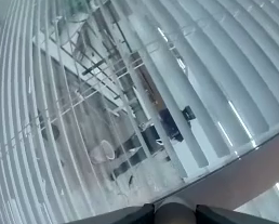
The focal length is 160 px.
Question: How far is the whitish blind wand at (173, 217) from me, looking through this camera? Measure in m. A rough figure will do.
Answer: 0.09

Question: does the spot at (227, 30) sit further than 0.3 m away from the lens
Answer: no

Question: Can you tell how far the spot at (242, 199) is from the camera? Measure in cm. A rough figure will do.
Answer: 9

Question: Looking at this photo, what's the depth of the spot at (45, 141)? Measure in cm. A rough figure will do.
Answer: 19

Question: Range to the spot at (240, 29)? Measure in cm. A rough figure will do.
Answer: 15

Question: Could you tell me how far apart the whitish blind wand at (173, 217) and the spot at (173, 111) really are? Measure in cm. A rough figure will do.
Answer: 9

